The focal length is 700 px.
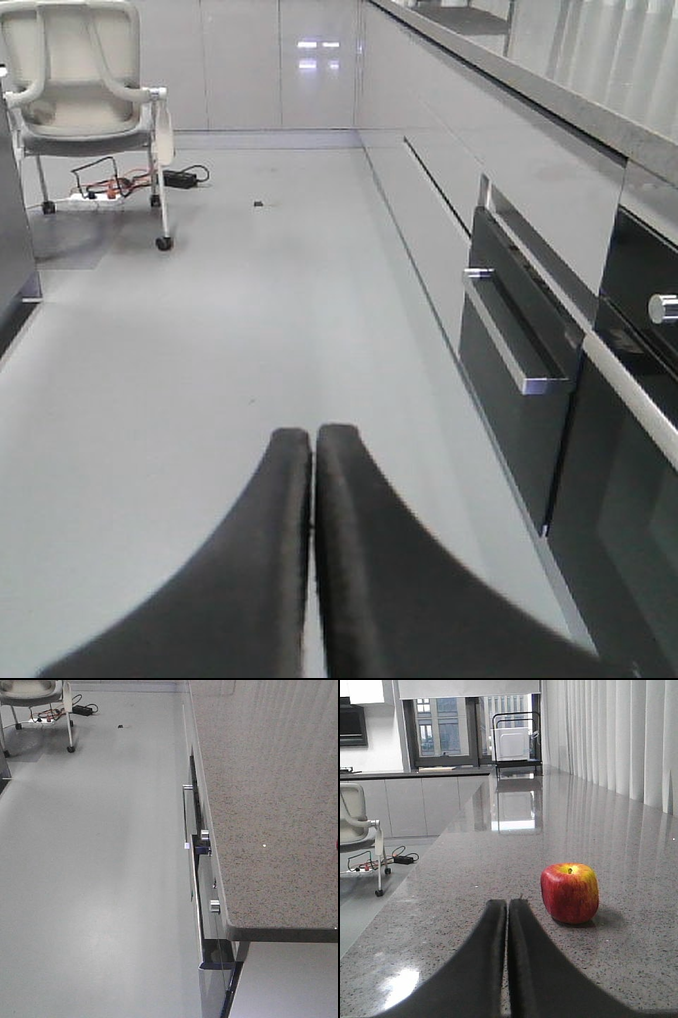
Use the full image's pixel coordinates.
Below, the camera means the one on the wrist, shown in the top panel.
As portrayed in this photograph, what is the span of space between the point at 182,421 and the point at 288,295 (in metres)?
0.71

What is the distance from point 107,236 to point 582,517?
2.15m

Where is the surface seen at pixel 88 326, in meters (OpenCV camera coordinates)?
(-0.739, -0.035, 2.036)

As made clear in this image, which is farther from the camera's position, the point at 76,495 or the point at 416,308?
the point at 416,308

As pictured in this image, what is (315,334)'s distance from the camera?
2018mm

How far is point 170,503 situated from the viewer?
1.41m

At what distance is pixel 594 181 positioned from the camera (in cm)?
91.4

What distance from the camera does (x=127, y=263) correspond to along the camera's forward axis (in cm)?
243.8

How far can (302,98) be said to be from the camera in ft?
12.61

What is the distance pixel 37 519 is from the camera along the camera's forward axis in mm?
1364

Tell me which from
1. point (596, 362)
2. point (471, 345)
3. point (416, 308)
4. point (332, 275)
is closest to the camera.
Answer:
point (596, 362)

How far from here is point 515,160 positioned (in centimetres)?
122.2

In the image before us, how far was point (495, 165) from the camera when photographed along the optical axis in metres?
1.36

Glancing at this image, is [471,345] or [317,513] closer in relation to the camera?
[317,513]

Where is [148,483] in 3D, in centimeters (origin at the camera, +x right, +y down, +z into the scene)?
(-39.9, 30.2, 145.9)

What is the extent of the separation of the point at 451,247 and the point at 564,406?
0.82 m

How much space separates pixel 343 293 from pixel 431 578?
2190 millimetres
